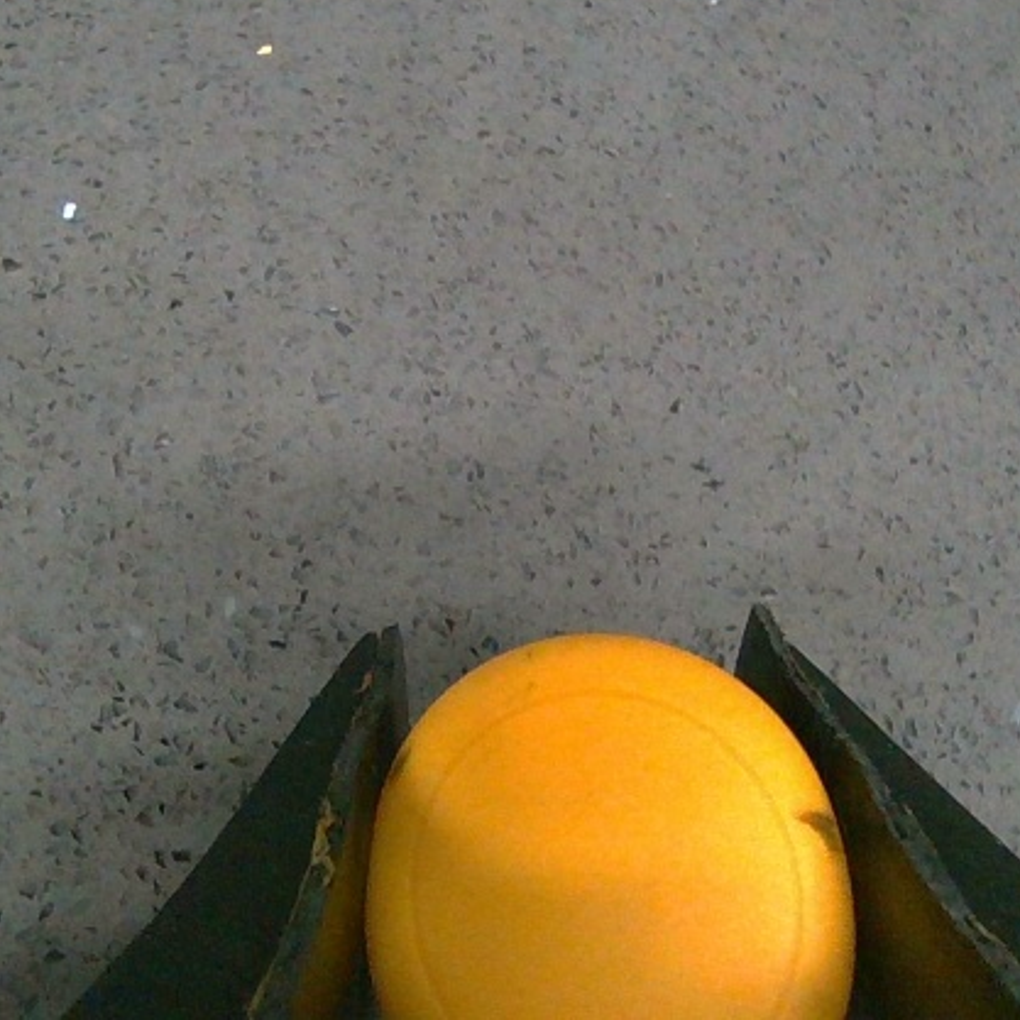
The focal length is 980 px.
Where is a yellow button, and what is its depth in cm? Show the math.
Position in the image: (610, 842)
Edges: (377, 826), (835, 826)
Apparent span = 835 - 377 = 458 px
Actual span: about 3.5 cm
Distance from the camera = focal length * actual span / apparent span = 980 * 3.5 / 458 = 7.5 cm
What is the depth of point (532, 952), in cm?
6.9
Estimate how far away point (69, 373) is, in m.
0.17
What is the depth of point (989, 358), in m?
0.23
